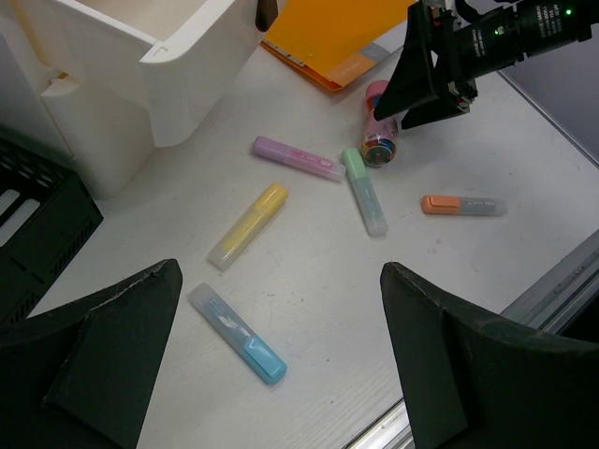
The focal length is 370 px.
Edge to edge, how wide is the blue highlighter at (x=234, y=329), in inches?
1.0
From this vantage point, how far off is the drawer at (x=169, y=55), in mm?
205
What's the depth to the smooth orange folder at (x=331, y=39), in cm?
55.3
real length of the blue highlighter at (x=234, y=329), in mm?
119
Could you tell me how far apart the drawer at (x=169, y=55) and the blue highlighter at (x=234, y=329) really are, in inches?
9.6
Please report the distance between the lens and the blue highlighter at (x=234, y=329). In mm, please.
351
